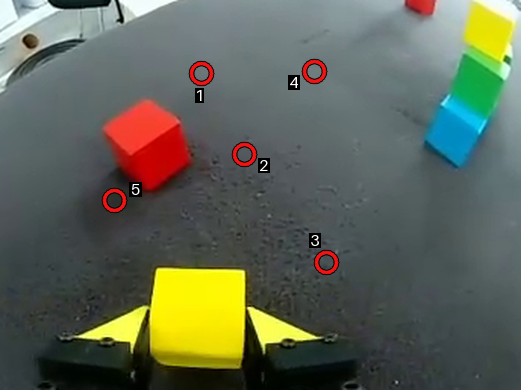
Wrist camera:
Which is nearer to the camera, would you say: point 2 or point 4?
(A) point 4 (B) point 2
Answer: (B)
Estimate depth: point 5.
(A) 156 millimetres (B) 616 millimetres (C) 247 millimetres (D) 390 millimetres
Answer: (A)
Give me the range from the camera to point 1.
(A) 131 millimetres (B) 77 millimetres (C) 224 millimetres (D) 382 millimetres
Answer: (C)
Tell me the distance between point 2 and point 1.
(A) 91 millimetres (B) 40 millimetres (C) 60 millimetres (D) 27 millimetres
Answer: (A)
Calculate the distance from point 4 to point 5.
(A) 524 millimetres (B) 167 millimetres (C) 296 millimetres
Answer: (B)
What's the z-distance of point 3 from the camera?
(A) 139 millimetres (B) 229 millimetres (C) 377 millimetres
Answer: (A)
